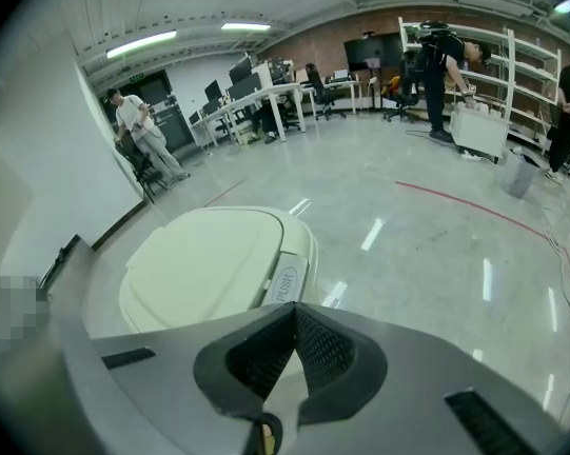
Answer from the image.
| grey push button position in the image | <288, 280> |
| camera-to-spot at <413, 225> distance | 0.56 m |
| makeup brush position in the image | not visible |
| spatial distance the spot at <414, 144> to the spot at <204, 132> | 5.08 m |
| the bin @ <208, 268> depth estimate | 0.15 m |
